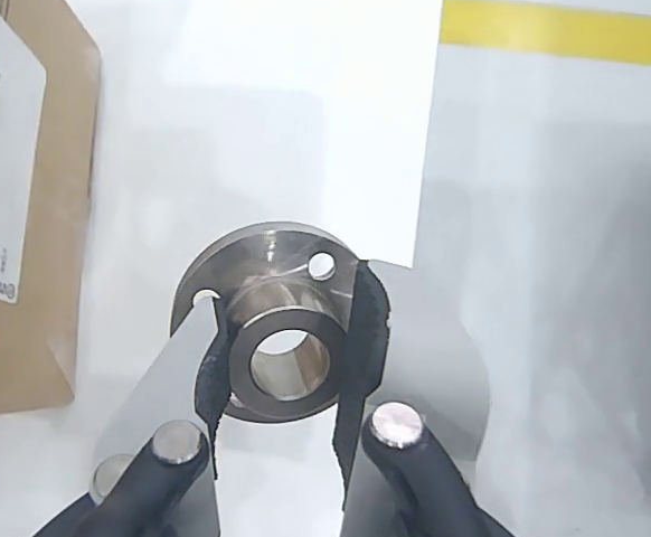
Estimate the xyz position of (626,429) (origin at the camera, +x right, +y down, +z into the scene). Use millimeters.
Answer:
(488, 261, 857)

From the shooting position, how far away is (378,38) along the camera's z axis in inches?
14.74

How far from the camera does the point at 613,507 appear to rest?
2.713 ft

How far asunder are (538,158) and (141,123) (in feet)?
2.581

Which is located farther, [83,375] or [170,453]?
[83,375]

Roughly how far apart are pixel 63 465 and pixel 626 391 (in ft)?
2.835

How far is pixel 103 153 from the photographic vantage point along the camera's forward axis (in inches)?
14.10

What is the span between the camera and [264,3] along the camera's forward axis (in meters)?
0.387

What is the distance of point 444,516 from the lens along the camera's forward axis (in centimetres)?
7.3

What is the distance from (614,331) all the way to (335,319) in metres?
0.912

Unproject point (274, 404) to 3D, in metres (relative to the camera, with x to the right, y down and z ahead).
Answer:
(-0.013, 0.034, 0.129)

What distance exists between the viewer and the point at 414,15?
0.375 m

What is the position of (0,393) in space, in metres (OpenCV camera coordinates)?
(-0.165, 0.063, 0.255)

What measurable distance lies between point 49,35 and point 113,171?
0.089 m

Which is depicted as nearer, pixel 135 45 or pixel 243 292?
pixel 243 292

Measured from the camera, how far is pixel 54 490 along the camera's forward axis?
0.314 m

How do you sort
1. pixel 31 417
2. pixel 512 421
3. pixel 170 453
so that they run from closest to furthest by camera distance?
pixel 170 453
pixel 31 417
pixel 512 421

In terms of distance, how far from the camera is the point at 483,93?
99.5 centimetres

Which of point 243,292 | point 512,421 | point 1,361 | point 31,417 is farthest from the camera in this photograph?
point 512,421

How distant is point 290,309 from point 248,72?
296 mm

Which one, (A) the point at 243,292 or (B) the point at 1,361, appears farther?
(B) the point at 1,361

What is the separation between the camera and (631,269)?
0.919m

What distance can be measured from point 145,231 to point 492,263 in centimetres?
69.5
